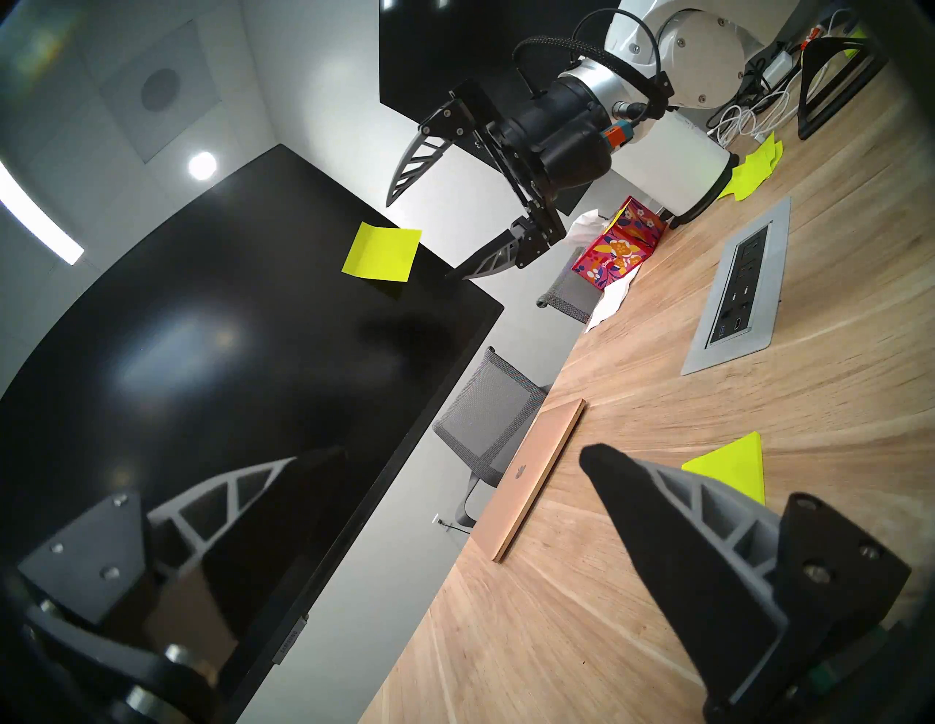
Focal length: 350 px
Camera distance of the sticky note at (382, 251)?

40.1 cm

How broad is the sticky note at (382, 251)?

7.7 cm

